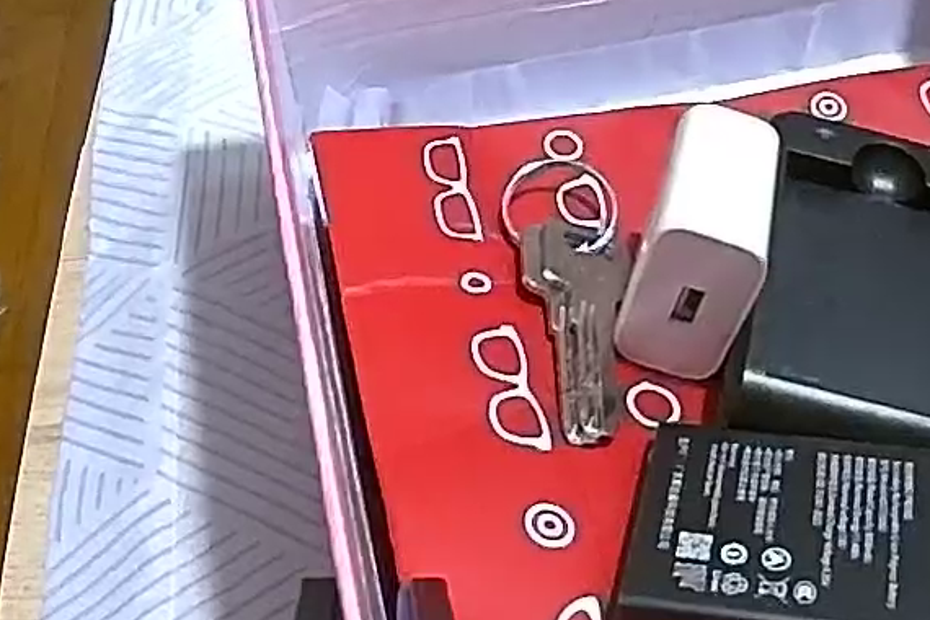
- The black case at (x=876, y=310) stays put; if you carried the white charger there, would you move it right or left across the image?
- Right
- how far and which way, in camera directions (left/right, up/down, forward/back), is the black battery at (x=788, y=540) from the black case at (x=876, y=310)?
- Left by 32 mm, down by 42 mm, back by 34 mm
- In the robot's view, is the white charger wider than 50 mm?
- No
